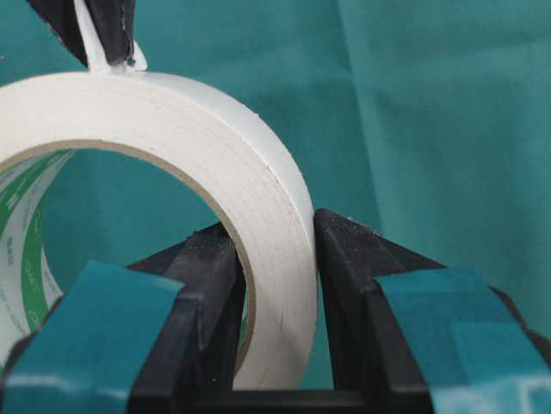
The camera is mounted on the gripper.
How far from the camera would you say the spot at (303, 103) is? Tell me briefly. The range from the camera to the spot at (303, 103) is 32.4 cm.
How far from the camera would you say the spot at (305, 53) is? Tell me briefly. The range from the camera to the spot at (305, 53) is 32.2 cm.
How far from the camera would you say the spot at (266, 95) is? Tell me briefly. The range from the camera to the spot at (266, 95) is 32.8 cm.
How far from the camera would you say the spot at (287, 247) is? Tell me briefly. The range from the camera to the spot at (287, 247) is 12.4 cm.
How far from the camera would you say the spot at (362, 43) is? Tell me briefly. The range from the camera to the spot at (362, 43) is 31.5 cm.
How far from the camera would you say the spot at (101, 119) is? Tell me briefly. The range from the camera to the spot at (101, 119) is 11.5 cm.
